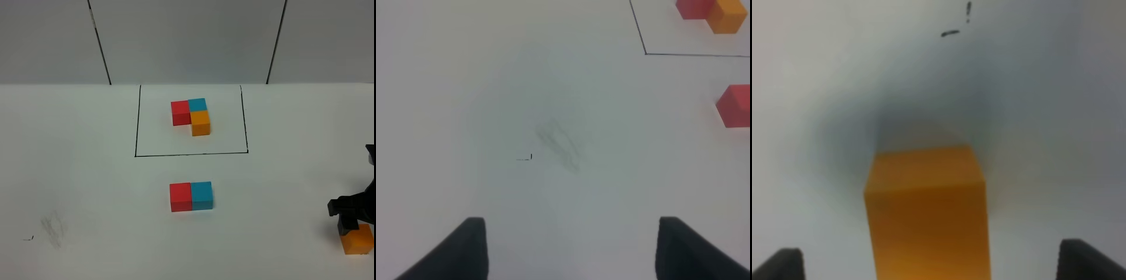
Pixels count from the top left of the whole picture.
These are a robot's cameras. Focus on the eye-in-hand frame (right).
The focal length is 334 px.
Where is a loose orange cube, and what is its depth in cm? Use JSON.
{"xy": [928, 216], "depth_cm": 12.7}
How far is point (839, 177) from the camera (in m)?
0.166
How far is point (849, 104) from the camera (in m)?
0.155
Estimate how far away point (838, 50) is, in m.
0.149
